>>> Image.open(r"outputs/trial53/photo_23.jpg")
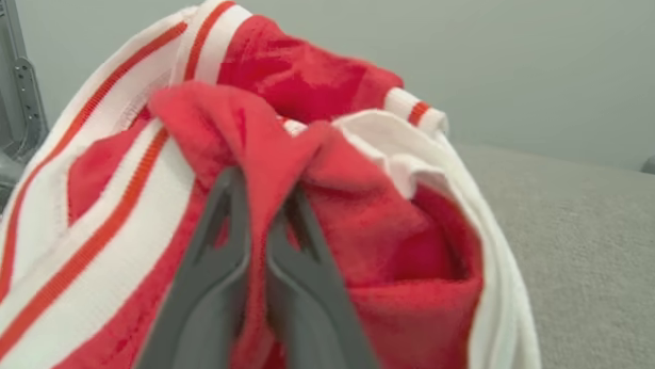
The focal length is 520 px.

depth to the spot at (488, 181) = 0.393 meters.
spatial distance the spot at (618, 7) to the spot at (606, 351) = 0.499 meters.
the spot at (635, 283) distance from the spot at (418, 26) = 0.455 meters.
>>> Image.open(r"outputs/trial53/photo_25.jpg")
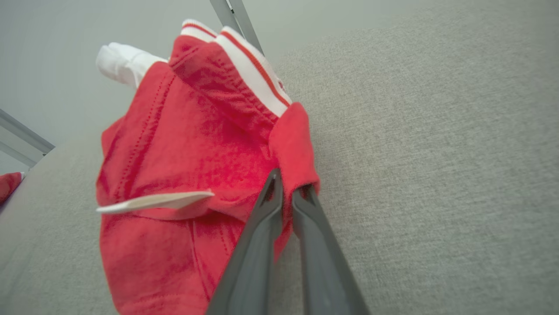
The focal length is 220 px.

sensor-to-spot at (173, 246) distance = 0.119 meters.
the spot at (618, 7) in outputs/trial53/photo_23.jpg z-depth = 0.636 meters.
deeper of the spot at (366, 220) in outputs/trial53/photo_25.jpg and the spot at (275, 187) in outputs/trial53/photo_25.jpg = The spot at (366, 220) in outputs/trial53/photo_25.jpg.
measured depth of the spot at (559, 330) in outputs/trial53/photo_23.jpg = 0.282 meters.
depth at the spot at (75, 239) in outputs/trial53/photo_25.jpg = 0.207 meters.
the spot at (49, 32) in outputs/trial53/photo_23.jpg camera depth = 0.789 meters.
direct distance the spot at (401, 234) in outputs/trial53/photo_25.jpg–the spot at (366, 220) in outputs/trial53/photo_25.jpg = 0.019 meters.
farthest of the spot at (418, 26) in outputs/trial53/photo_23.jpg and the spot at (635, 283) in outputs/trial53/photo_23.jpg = The spot at (418, 26) in outputs/trial53/photo_23.jpg.
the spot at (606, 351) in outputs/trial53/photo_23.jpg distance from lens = 0.274 meters.
